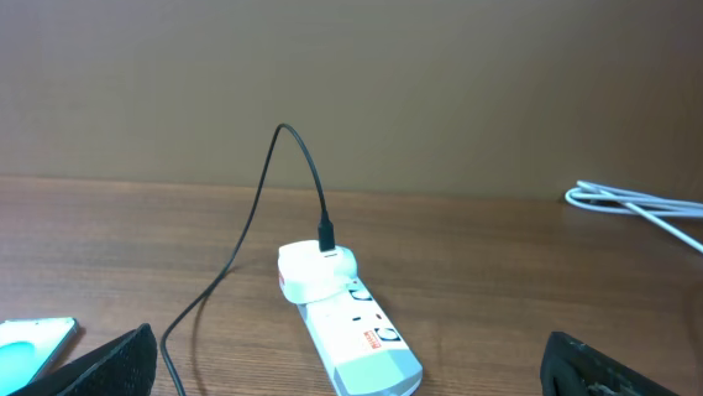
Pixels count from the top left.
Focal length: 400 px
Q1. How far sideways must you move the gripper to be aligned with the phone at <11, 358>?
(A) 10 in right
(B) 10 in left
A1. (B) 10 in left

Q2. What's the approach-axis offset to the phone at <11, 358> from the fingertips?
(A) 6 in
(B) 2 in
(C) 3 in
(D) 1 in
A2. (A) 6 in

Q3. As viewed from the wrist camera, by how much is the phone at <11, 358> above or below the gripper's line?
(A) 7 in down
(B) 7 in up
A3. (A) 7 in down

